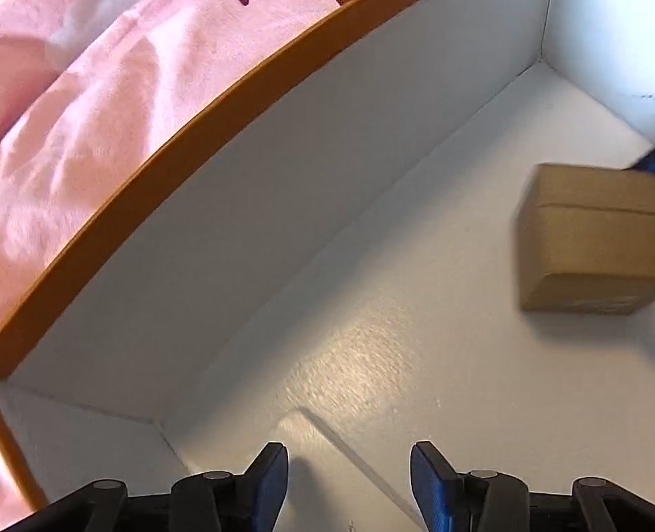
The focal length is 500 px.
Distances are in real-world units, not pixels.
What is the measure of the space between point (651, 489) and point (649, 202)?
12.3 cm

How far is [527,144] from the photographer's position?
24.3 centimetres

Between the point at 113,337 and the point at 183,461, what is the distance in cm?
7.7

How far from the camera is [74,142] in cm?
27.3

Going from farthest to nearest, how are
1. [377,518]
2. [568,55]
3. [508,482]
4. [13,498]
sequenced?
[568,55] → [13,498] → [377,518] → [508,482]

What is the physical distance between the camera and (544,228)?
16.3cm

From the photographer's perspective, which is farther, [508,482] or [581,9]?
[581,9]

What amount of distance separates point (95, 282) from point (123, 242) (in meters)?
0.016

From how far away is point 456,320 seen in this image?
0.705 feet

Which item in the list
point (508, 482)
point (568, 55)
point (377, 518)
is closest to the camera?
point (508, 482)

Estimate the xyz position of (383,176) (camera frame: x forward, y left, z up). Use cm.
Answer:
(23.0, -2.6, 4.2)

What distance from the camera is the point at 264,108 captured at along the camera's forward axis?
0.154 metres

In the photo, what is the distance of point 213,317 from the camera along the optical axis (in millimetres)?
204

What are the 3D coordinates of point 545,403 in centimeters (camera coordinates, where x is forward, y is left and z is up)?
(19.2, -9.3, -5.7)

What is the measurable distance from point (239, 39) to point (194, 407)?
20.2 centimetres

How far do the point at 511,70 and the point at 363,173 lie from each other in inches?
4.45

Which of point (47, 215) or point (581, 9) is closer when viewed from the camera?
point (581, 9)

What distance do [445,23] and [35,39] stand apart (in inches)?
14.73

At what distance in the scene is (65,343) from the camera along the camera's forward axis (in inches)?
5.92

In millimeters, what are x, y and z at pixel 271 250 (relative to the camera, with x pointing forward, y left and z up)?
(204, 23, 6)

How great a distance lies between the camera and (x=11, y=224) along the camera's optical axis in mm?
255

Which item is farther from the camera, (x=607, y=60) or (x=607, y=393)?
(x=607, y=60)

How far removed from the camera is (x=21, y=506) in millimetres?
197
